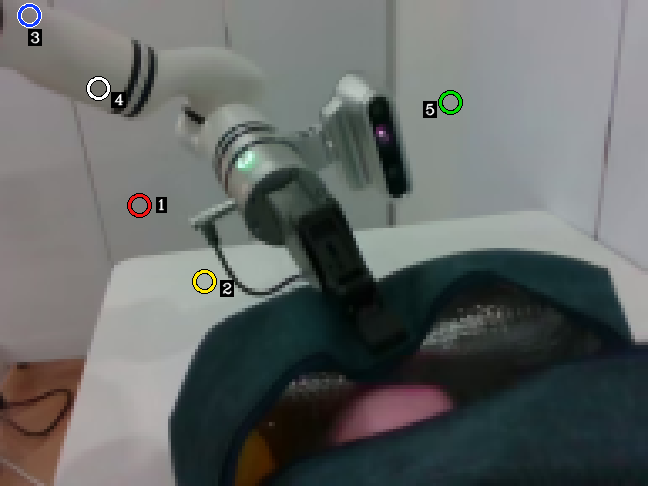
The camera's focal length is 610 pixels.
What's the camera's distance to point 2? 719 millimeters
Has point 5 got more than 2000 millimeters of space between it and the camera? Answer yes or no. no
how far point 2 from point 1 928 millimeters
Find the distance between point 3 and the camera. 417 millimeters
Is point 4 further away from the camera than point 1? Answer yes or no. no
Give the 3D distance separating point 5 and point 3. 813 millimeters
